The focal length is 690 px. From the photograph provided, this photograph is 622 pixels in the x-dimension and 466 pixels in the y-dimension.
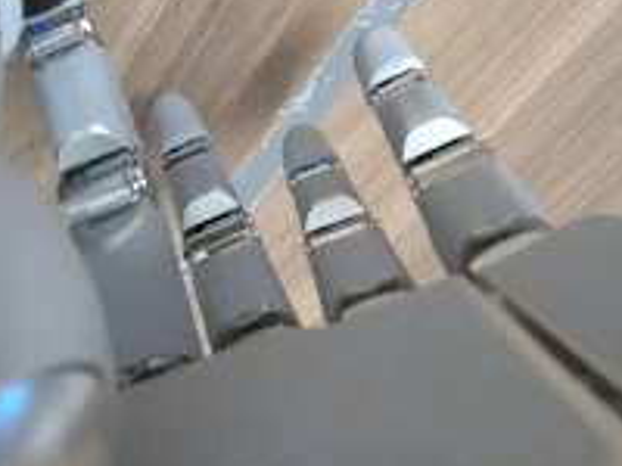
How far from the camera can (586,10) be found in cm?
29.8

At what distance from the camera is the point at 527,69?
30.6 cm

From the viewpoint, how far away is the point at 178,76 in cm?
22.4

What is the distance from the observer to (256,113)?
0.252 metres

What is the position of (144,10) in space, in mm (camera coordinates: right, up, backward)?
(-51, 63, -201)

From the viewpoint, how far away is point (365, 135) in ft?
0.945

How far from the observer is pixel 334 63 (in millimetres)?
253

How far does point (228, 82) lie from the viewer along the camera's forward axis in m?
0.236

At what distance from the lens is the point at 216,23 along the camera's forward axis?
0.217 metres

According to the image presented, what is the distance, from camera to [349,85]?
26.4cm
